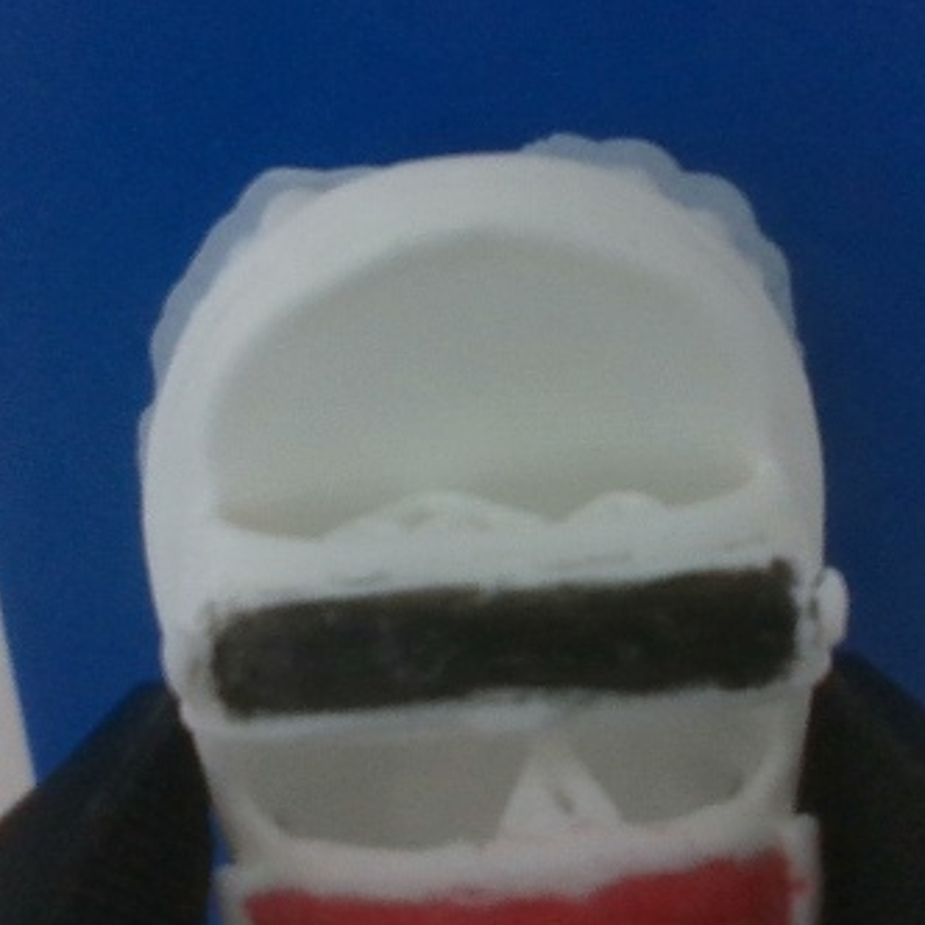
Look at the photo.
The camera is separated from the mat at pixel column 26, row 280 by 0.115m.
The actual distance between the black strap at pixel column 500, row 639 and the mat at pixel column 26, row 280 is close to 0.057m.
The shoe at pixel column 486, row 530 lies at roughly 0.094m from the camera.
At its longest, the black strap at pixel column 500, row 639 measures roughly 0.043m.
